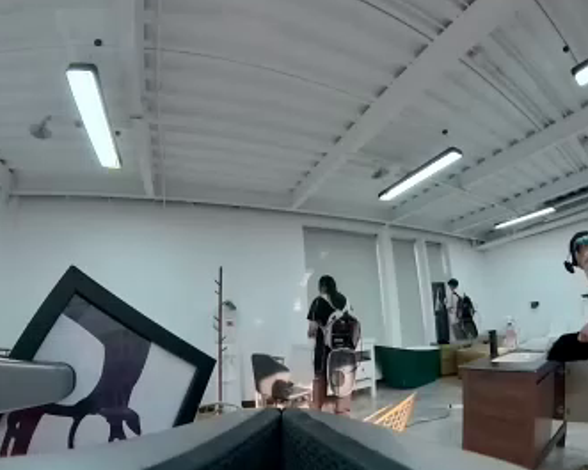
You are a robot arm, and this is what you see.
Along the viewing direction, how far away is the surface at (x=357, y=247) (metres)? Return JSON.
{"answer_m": 4.618}
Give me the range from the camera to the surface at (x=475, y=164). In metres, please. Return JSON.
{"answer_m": 3.198}
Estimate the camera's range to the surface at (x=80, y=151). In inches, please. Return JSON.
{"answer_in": 96.1}
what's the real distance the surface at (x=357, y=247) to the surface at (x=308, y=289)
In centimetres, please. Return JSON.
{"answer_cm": 127.5}
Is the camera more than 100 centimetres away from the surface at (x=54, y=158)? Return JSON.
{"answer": true}
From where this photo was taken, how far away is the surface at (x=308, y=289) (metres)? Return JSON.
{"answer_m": 3.952}
